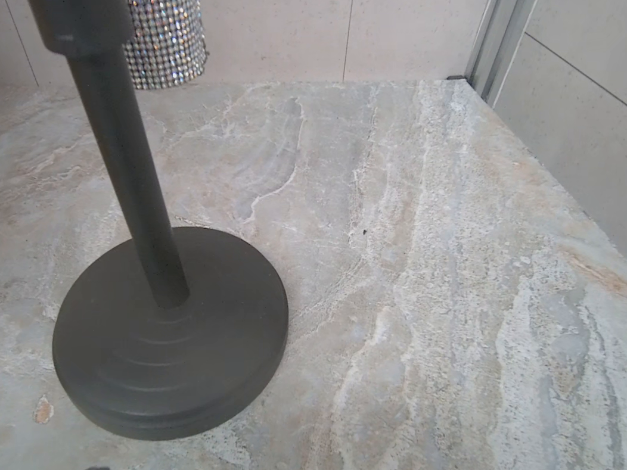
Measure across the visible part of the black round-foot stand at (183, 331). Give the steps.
True span: about 11.1 cm
Opposite edges: (54, 366), (286, 304)
Span in pixels = sqrt((286 - 54)^2 + (366 - 304)^2) = 240 px
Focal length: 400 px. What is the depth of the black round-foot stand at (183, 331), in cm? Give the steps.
Distance = focal length * true span / span in pixels = 400 * 11.1 / 240 = 18.5 cm
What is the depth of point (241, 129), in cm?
34.4
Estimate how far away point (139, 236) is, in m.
0.159
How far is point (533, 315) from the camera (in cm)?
23.0
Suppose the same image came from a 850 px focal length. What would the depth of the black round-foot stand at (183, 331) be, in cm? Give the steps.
Distance = focal length * true span / span in pixels = 850 * 11.1 / 240 = 39.3 cm
